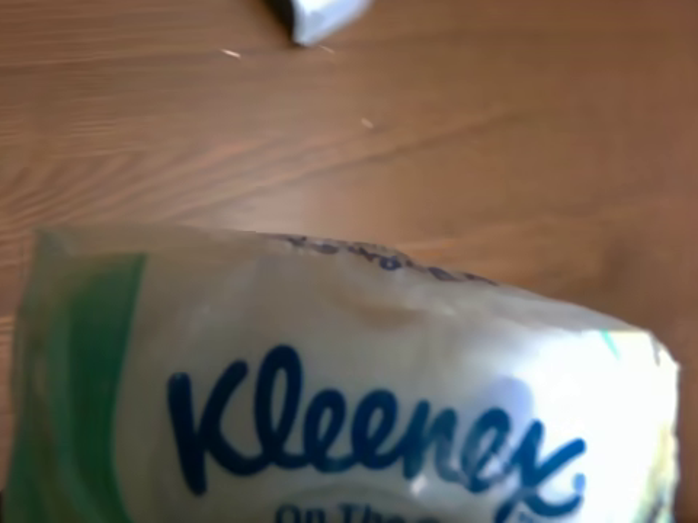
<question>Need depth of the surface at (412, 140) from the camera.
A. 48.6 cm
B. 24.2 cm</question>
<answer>A. 48.6 cm</answer>
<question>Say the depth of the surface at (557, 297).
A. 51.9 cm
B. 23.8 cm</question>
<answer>A. 51.9 cm</answer>
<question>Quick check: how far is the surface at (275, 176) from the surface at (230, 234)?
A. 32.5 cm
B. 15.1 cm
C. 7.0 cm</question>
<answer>C. 7.0 cm</answer>
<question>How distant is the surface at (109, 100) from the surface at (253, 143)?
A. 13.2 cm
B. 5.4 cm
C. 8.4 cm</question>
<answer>A. 13.2 cm</answer>
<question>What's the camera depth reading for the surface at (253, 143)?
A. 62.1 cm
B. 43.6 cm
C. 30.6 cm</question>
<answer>B. 43.6 cm</answer>
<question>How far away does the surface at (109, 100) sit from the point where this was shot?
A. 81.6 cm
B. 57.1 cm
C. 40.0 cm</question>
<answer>C. 40.0 cm</answer>
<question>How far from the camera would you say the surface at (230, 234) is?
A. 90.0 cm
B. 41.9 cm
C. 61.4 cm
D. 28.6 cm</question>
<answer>B. 41.9 cm</answer>
